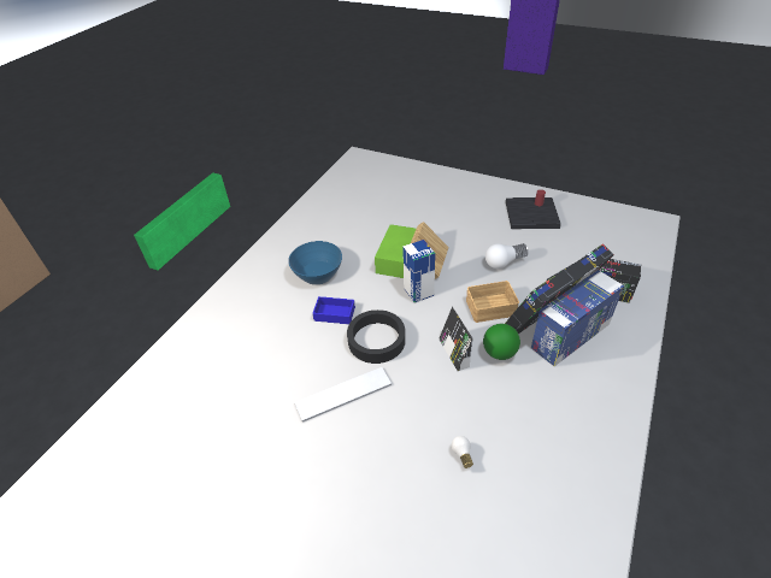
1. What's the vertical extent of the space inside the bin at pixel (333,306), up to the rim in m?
0.017 metres
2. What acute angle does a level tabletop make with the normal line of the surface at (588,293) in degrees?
90 degrees
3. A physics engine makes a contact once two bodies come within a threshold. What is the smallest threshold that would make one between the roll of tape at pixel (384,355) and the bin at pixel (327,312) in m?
0.011 metres
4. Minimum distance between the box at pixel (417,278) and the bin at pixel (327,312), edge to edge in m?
0.096 metres
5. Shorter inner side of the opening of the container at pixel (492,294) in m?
0.053 metres
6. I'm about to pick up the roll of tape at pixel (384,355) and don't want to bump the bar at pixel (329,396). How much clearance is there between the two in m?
0.011 metres
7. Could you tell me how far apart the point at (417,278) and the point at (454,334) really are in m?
0.124 metres
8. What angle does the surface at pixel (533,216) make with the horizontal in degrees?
0 degrees
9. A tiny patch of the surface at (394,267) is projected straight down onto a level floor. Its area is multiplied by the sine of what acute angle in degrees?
1 degree
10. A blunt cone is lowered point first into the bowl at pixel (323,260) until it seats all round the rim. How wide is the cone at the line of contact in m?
0.095 metres
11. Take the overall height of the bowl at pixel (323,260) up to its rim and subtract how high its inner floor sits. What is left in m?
0.035 metres
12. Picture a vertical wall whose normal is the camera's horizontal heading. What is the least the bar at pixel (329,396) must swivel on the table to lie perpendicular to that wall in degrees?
67 degrees
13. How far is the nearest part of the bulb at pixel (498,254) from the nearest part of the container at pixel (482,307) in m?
0.051 metres
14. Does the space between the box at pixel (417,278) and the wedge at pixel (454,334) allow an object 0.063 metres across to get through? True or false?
True
